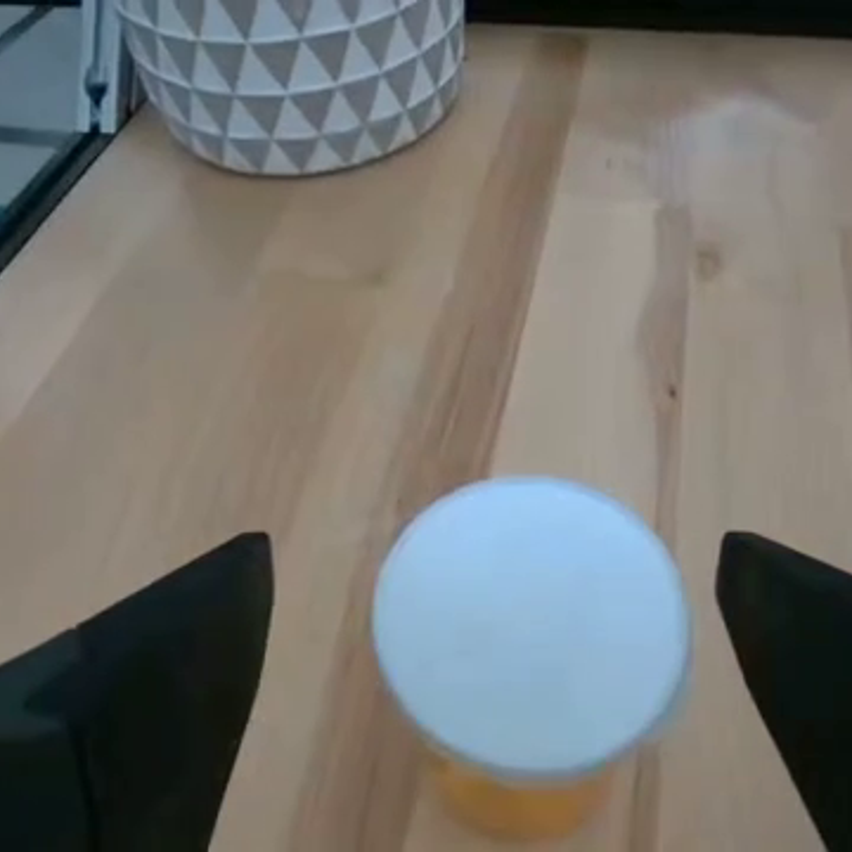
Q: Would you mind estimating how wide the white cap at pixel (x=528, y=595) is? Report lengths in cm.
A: 4.3 centimeters
